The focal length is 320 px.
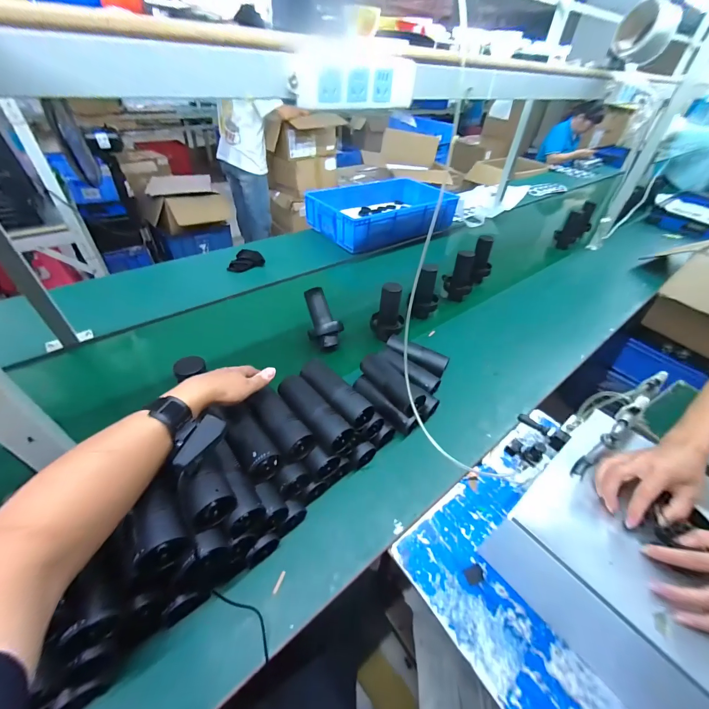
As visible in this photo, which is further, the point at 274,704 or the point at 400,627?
the point at 400,627

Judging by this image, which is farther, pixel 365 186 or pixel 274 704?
pixel 365 186

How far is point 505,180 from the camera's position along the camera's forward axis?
5.583 feet

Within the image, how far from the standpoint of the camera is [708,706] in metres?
0.325

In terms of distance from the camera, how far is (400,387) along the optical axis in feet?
2.090

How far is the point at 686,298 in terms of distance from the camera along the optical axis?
1.186 m

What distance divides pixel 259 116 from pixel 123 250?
126.7 cm

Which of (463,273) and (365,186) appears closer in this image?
(463,273)

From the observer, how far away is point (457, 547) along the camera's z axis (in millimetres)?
552

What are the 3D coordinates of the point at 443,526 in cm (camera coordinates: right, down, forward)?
(16.2, 31.2, 57.7)

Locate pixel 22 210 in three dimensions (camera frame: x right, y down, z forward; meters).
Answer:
(-1.297, -0.564, 1.244)

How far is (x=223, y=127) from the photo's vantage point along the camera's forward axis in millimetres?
2099

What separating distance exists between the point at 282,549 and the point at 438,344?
65.8cm

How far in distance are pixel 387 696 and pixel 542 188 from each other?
276.9 centimetres

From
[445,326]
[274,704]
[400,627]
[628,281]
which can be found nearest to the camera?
[274,704]

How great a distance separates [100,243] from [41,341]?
1.628 metres

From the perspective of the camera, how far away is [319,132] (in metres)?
2.174

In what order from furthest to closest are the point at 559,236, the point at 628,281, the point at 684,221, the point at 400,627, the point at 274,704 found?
the point at 684,221
the point at 559,236
the point at 628,281
the point at 400,627
the point at 274,704

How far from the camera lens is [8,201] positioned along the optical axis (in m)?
1.213

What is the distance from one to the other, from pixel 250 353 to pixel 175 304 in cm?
49.4

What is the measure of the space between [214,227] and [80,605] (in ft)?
8.299

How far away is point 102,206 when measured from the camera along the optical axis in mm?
1976

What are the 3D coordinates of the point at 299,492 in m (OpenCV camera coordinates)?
(-0.092, 0.230, 0.529)
